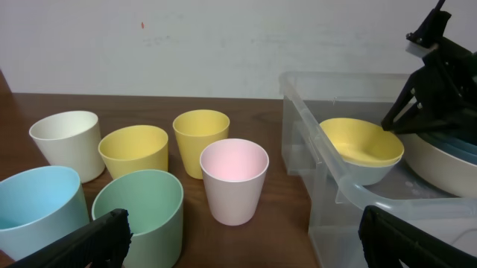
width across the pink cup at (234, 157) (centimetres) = 6.5
